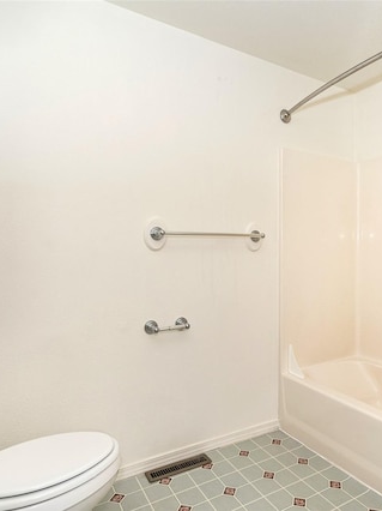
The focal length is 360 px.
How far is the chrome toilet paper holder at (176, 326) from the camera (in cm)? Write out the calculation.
Endpoints: (143, 328), (190, 323)
True size ~ 24.4 cm
Apparent size = sqrt((190 - 143)**2 + (328 - 323)**2) = 47 px
Depth = focal length * true size / apparent size = 360 * 24.4 / 47 = 186.9 cm
